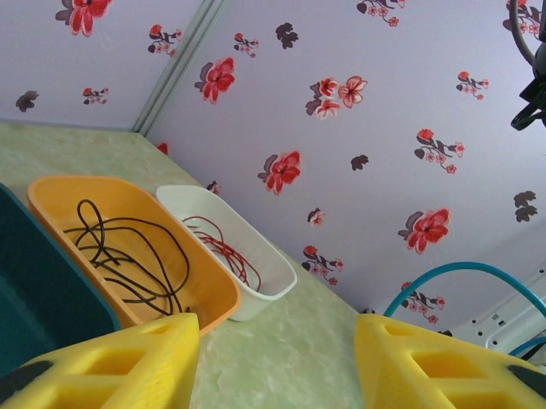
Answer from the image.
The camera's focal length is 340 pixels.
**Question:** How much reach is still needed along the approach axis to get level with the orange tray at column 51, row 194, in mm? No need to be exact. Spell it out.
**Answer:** two hundred fifty-six millimetres

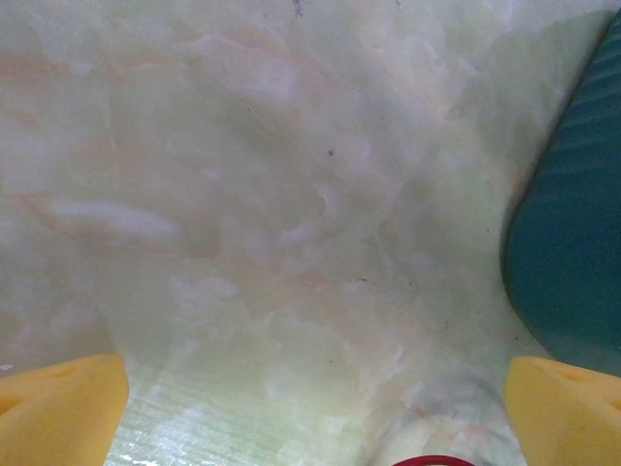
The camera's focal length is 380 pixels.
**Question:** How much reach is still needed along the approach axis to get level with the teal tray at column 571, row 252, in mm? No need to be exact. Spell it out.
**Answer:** fifty-seven millimetres

